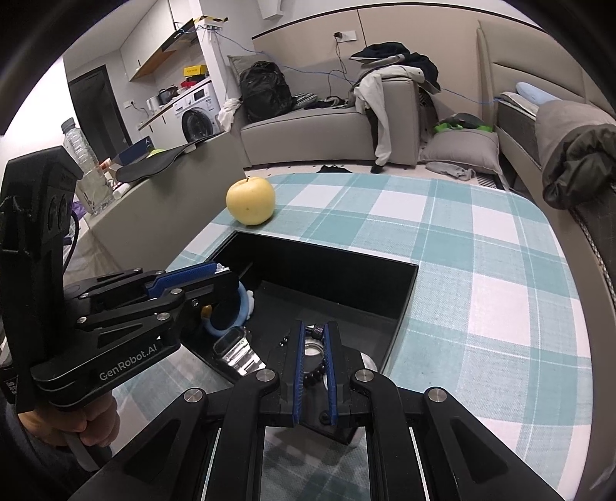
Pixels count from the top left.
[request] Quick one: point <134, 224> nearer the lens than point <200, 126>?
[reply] Yes.
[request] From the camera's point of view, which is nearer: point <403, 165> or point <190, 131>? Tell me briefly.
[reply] point <403, 165>
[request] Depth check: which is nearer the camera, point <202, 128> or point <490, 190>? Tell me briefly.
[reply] Should be point <490, 190>.
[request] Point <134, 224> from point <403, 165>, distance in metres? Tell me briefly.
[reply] They're about 1.29 m apart.
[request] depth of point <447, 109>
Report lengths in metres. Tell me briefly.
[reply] Roughly 1.22 m from the viewpoint.
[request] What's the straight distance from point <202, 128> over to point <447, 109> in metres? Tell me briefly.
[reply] Somewhere around 2.02 m.
